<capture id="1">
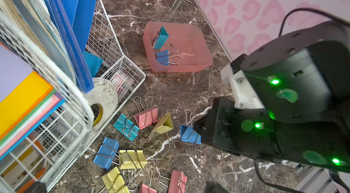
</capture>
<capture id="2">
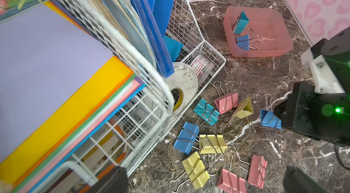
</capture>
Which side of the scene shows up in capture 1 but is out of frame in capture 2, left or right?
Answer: right
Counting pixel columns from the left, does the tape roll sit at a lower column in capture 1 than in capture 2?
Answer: yes
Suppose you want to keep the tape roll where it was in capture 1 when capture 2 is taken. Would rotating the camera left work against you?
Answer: yes
